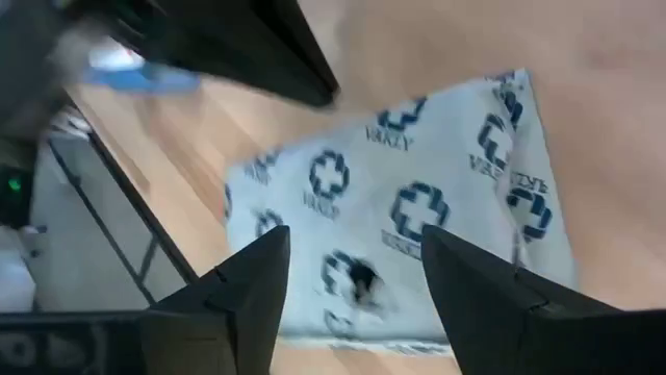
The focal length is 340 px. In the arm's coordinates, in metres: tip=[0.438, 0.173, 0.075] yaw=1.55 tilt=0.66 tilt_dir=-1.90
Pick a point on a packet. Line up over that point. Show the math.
Packet: pixel (395, 218)
Spot straight below the gripper: (437, 207)
Error right in the picture: about -0.022 m
Error up in the picture: about -0.008 m
Picture right, in the arm's axes = (cos(yaw), sin(yaw)) = (cos(1.55), sin(1.55)) = (0.021, 1.000)
Picture up, in the arm's axes = (-sin(yaw), cos(yaw)) = (-1.000, 0.021)
Move = error right * picture right + error up * picture up = -0.022 * (0.021, 1.000) + (-0.008) * (-1.000, 0.021) = (0.008, -0.022) m
Target = tip + move = (0.438, 0.173) + (0.008, -0.022) = (0.446, 0.151) m
Distance to move = sqrt(0.008^2 + (-0.022)^2) = 0.023 m
Already lined up (within 0.02 m)? 0.023 >= 0.02, so no
